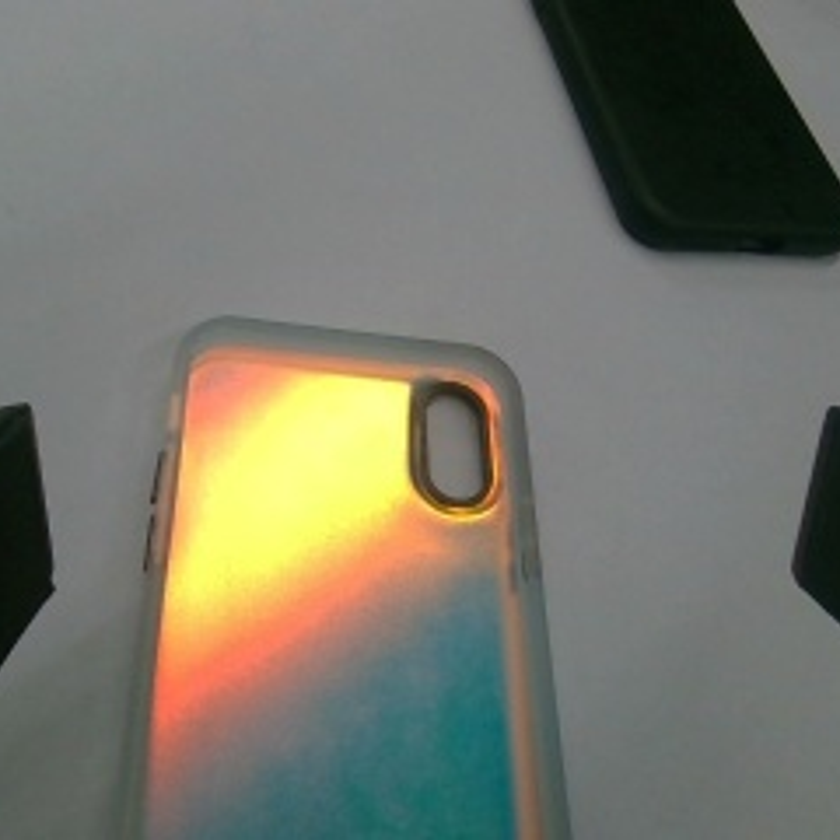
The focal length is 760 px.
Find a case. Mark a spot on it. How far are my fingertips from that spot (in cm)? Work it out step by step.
Where the fingertips would meet: pixel (408, 463), depth: about 11.2 cm
Case: pixel (351, 579), depth: about 14.9 cm
Ahead = object depth - fingertip depth = 14.9 - 11.2 = 3.7 cm
Right of the fingertips: about -0.8 cm
Down from the fingertips: about 2.5 cm
Total distance = sqrt(ahead^2 + right^2 + down^2) = sqrt(3.7^2 + (-0.8)^2 + 2.5^2) = 4.5 cm
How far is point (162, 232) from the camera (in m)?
0.180
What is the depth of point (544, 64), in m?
0.241
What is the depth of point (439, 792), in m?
0.133
